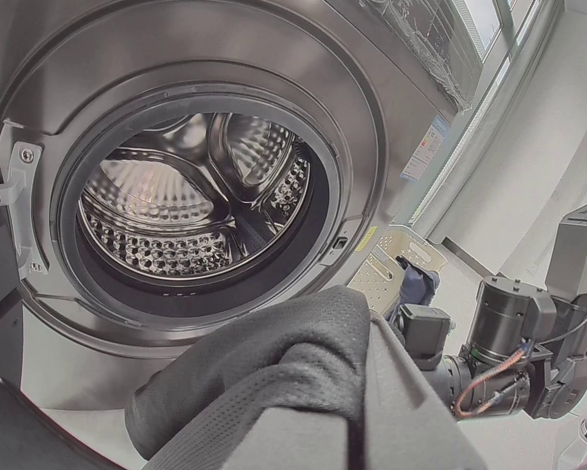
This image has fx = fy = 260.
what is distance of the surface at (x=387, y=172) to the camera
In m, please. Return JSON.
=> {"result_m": 0.334}
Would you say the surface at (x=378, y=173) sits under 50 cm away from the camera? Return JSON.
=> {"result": true}
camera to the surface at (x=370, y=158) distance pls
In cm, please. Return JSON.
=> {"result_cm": 30.4}
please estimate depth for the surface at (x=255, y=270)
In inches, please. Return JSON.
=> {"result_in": 17.2}
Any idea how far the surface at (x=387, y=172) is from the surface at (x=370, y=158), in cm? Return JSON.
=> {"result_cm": 4.7}
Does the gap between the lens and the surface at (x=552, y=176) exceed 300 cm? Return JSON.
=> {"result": false}
